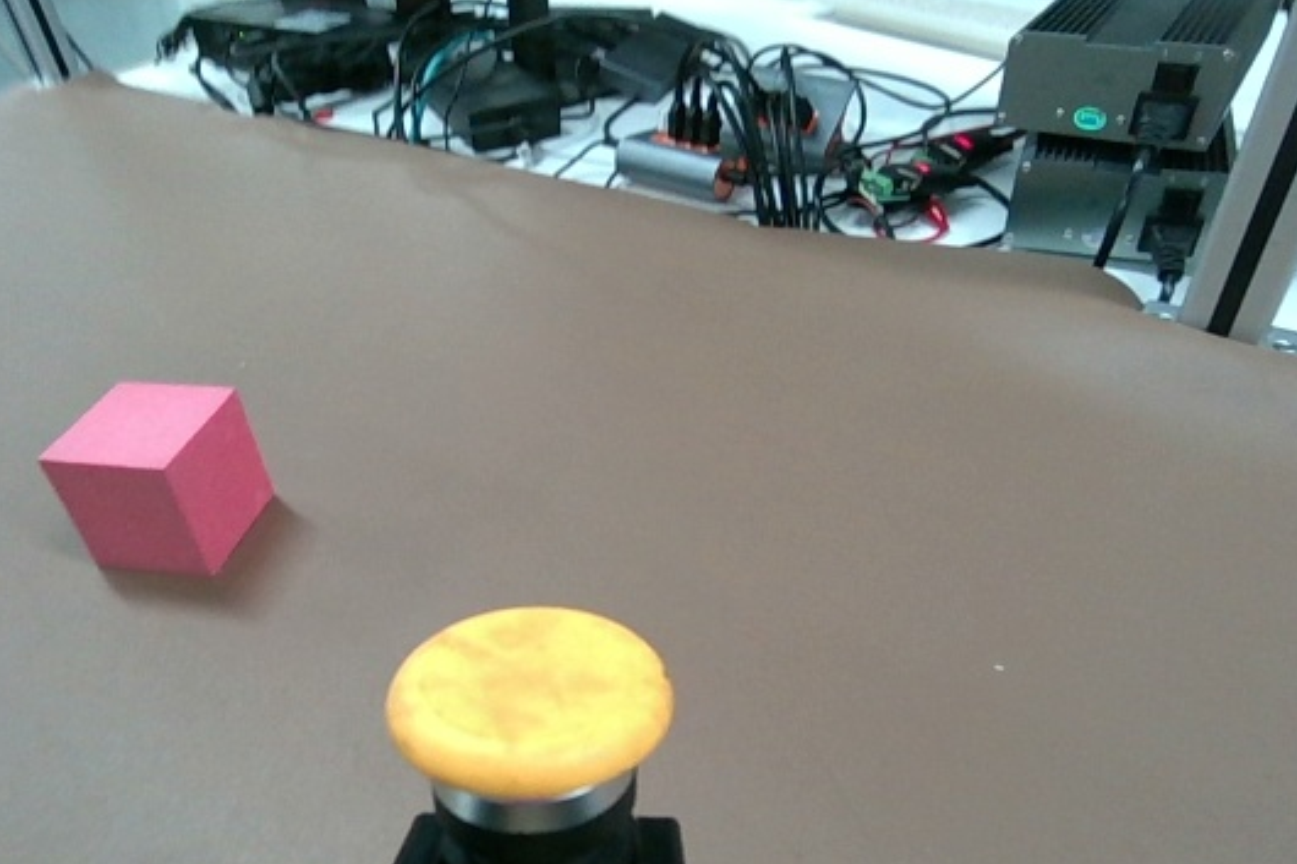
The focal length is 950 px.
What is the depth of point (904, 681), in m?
0.339
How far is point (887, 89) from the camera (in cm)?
81.5
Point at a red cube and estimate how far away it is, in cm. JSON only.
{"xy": [160, 478], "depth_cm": 37.0}
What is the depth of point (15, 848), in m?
0.313
